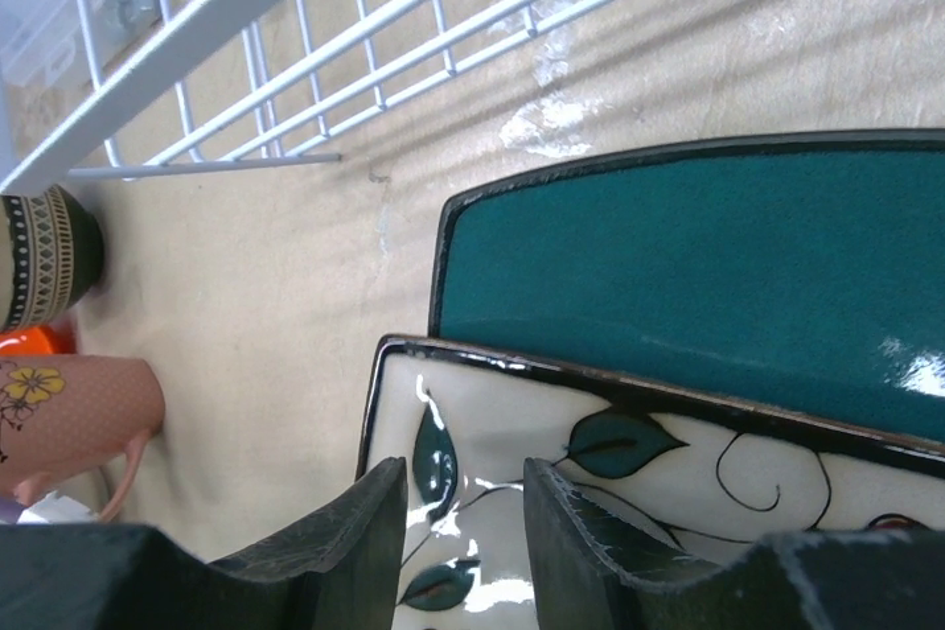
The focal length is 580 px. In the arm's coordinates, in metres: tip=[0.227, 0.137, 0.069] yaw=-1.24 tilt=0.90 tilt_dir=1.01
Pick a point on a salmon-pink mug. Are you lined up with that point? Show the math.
Salmon-pink mug: pixel (29, 419)
Spot straight below the gripper: (491, 452)
Gap right in the image ≈ -0.270 m
Gap up in the image ≈ -0.023 m, ignoring height (the point only appears above the landing spot because of the viewpoint)
Image right, in the arm's axes = (cos(yaw), sin(yaw)) = (cos(-1.24), sin(-1.24)) = (0.325, -0.946)
Image up, in the arm's axes = (-sin(yaw), cos(yaw)) = (0.946, 0.325)
Move = gap right × image right + gap up × image up = -0.270 × (0.325, -0.946) + (-0.023) × (0.946, 0.325) = (-0.110, 0.248) m
Goal = tip + move = (0.227, 0.137) + (-0.110, 0.248) = (0.117, 0.385) m
Length of the move = √((-0.110)² + 0.248²) = 0.271 m
Lined up (within 0.02 m)? 0.271 ≥ 0.02, so no
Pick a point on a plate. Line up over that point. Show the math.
Plate: pixel (718, 469)
Spot straight below the gripper: (491, 452)
Gap right in the image ≈ 0.057 m
Gap up in the image ≈ 0.005 m, ignoring height (the point only appears below the landing spot because of the viewpoint)
Image right, in the arm's axes = (cos(yaw), sin(yaw)) = (cos(-1.24), sin(-1.24)) = (0.325, -0.946)
Image up, in the arm's axes = (-sin(yaw), cos(yaw)) = (0.946, 0.325)
Move = gap right × image right + gap up × image up = 0.057 × (0.325, -0.946) + 0.005 × (0.946, 0.325) = (0.023, -0.052) m
Goal = tip + move = (0.227, 0.137) + (0.023, -0.052) = (0.250, 0.085) m
Length of the move = √(0.023² + (-0.052)²) = 0.057 m
Lined up before the move (within 0.02 m)? 0.057 ≥ 0.02, so no
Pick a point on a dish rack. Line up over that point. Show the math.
Dish rack: pixel (201, 25)
Spot straight below the gripper: (491, 452)
Gap right in the image ≈ -0.014 m
Gap up in the image ≈ 0.094 m
Image right, in the arm's axes = (cos(yaw), sin(yaw)) = (cos(-1.24), sin(-1.24)) = (0.325, -0.946)
Image up, in the arm's axes = (-sin(yaw), cos(yaw)) = (0.946, 0.325)
Move = gap right × image right + gap up × image up = -0.014 × (0.325, -0.946) + 0.094 × (0.946, 0.325) = (0.084, 0.044) m
Goal = tip + move = (0.227, 0.137) + (0.084, 0.044) = (0.311, 0.181) m
Length of the move = √(0.084² + 0.044²) = 0.095 m
Lined up before the move (within 0.02 m)? 0.095 ≥ 0.02, so no
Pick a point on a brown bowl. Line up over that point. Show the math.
Brown bowl: pixel (29, 241)
Spot straight below the gripper: (491, 452)
Gap right in the image ≈ -0.324 m
Gap up in the image ≈ 0.072 m
Image right, in the arm's axes = (cos(yaw), sin(yaw)) = (cos(-1.24), sin(-1.24)) = (0.325, -0.946)
Image up, in the arm's axes = (-sin(yaw), cos(yaw)) = (0.946, 0.325)
Move = gap right × image right + gap up × image up = -0.324 × (0.325, -0.946) + 0.072 × (0.946, 0.325) = (-0.037, 0.330) m
Goal = tip + move = (0.227, 0.137) + (-0.037, 0.330) = (0.190, 0.467) m
Length of the move = √((-0.037)² + 0.330²) = 0.332 m
Lined up before the move (within 0.02 m)? 0.332 ≥ 0.02, so no
